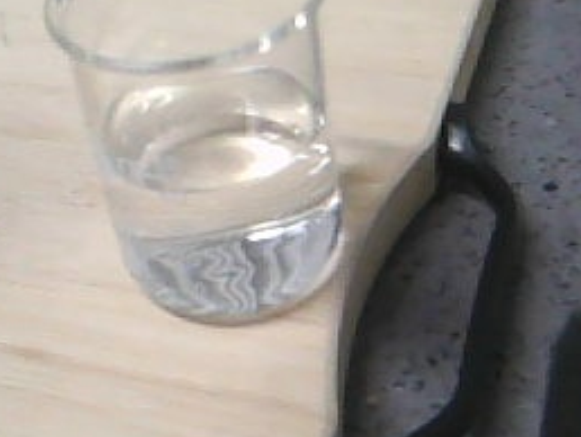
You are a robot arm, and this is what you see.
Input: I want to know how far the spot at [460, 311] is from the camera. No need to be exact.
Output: 223 mm
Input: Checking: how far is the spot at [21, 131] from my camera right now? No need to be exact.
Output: 255 mm
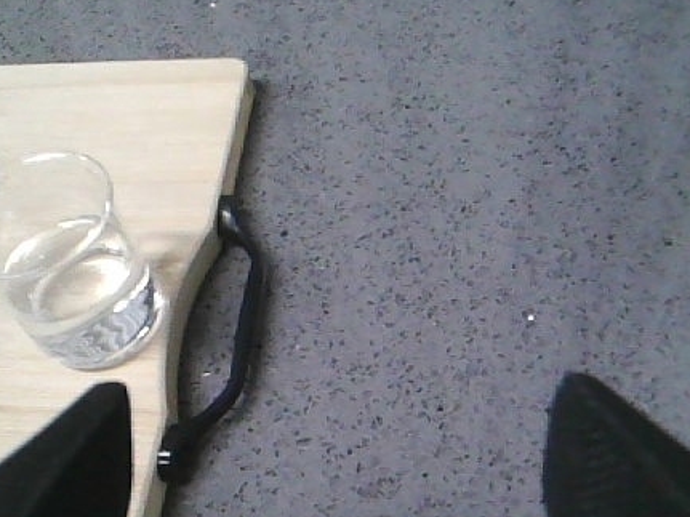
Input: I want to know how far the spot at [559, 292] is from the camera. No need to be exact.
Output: 284 mm
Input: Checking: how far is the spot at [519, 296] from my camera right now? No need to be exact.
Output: 285 mm
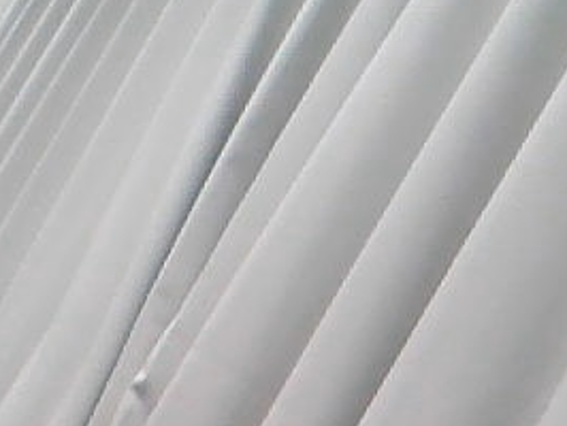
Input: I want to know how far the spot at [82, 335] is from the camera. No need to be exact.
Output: 1460 mm
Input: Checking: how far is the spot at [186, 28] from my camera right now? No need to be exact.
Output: 1888 mm
